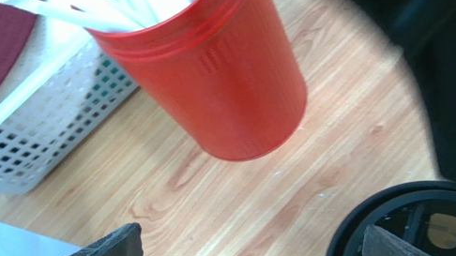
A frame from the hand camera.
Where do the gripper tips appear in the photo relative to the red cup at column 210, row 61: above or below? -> below
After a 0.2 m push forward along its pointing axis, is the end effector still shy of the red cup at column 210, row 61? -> nope
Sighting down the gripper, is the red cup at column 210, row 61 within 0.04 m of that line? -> yep
